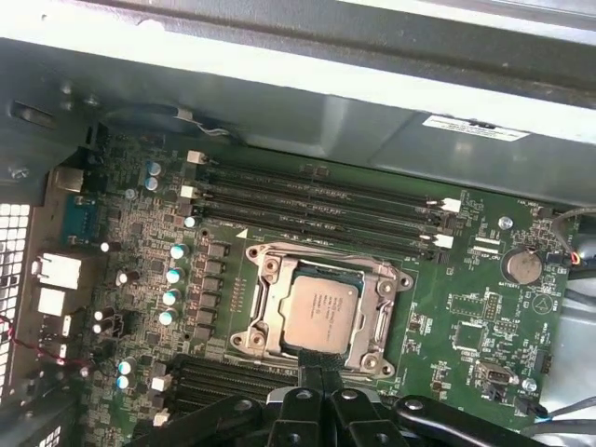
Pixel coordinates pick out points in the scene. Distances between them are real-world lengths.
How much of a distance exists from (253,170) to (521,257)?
0.171 metres

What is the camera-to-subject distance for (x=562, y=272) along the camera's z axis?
0.738 ft

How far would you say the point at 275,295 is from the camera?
0.224 metres

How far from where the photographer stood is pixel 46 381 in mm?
228

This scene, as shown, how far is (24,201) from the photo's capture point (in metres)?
0.192

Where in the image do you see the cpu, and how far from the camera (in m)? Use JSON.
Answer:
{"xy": [318, 312], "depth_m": 0.223}

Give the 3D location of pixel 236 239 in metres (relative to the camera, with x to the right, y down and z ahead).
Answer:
(-0.039, 0.007, 0.231)

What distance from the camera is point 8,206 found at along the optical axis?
0.600 feet

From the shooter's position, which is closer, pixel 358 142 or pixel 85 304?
pixel 358 142

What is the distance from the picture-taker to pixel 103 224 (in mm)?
234

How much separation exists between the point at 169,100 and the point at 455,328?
208 mm

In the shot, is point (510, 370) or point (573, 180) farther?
point (510, 370)

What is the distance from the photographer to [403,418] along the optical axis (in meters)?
0.105

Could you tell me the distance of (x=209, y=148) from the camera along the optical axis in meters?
0.229

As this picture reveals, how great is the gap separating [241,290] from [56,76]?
146mm

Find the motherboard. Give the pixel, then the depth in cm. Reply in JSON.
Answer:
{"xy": [466, 308], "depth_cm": 22.8}

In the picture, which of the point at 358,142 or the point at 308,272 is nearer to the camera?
the point at 358,142

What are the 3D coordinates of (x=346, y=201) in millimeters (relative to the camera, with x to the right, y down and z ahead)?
(30, -16, 226)
